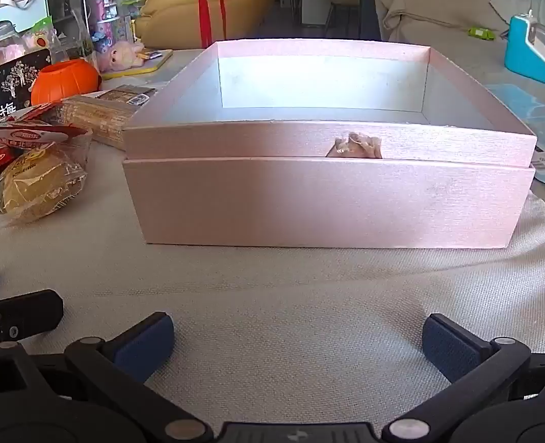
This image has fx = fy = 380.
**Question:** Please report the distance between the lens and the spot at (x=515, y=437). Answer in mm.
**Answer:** 45

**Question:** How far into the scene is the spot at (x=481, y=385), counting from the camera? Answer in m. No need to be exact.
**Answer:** 0.06

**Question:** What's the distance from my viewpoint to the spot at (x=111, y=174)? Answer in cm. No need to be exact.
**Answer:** 26

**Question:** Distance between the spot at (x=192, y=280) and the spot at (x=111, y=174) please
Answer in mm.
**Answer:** 136

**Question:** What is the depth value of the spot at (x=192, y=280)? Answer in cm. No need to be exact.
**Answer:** 18

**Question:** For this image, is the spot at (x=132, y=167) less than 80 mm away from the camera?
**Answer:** No.

